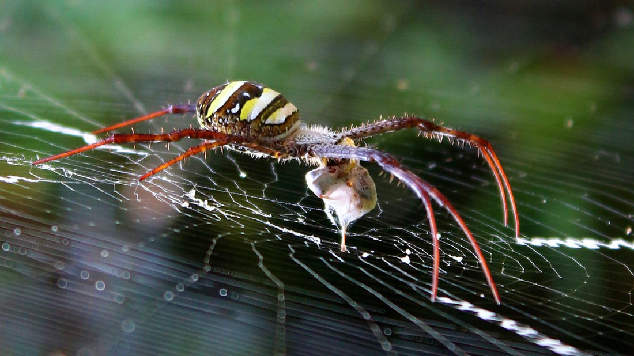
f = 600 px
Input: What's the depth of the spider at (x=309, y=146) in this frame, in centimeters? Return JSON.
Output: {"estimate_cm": 6.3}
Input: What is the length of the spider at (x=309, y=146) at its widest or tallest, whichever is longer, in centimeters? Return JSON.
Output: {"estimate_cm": 5.0}
